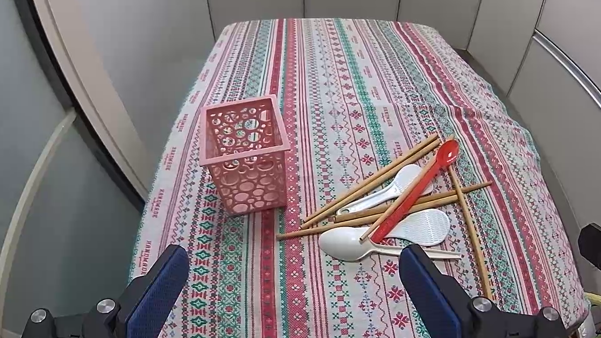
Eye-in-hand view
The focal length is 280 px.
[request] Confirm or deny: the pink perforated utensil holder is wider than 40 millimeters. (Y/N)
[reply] Y
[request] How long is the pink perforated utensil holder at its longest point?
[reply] About 118 millimeters
